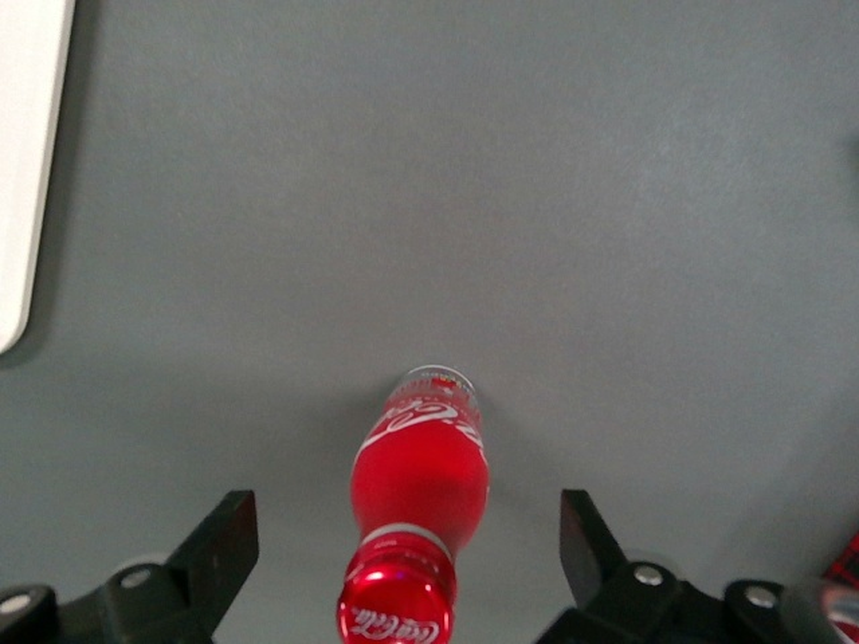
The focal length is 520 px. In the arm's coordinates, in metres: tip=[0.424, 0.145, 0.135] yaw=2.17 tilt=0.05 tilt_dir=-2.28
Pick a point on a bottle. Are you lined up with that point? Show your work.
Bottle: pixel (419, 472)
Spot straight below the gripper: (409, 469)
Gap right in the image ≈ 0.003 m
Gap up in the image ≈ -0.002 m
Image right, in the arm's axes = (cos(yaw), sin(yaw)) = (cos(2.17), sin(2.17)) = (-0.564, 0.826)
Image up, in the arm's axes = (-sin(yaw), cos(yaw)) = (-0.826, -0.564)
Move = gap right · image right + gap up · image up = 0.003 · (-0.564, 0.826) + (-0.002) · (-0.826, -0.564) = (0.000, 0.004) m
Target = tip + move = (0.424, 0.145) + (0.000, 0.004) = (0.424, 0.149) m
Distance to move = √(0.000² + 0.004²) = 0.004 m
Lined up (within 0.02 m)? 0.004 < 0.02, so yes
